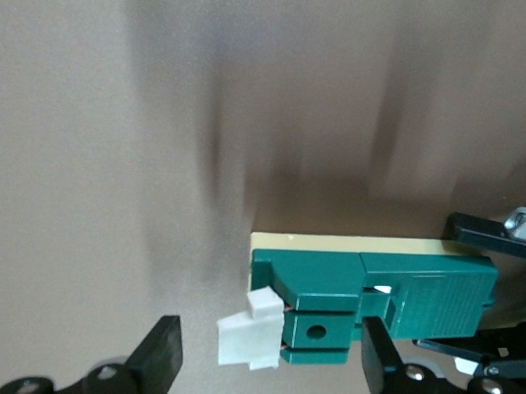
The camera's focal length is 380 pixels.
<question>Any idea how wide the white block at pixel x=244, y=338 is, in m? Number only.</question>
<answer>0.03</answer>
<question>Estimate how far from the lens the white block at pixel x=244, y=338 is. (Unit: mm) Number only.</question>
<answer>157</answer>
